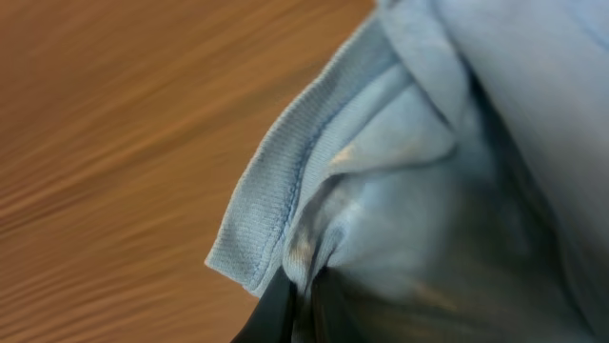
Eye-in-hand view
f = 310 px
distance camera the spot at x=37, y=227 The depth is 14.9 cm.
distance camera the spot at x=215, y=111 The depth is 12.4 cm.
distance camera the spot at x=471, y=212 The depth is 9.0 cm.
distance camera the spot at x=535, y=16 The depth is 8.9 cm.
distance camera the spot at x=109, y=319 The depth is 12.8 cm.
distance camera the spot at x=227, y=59 The depth is 12.5 cm.
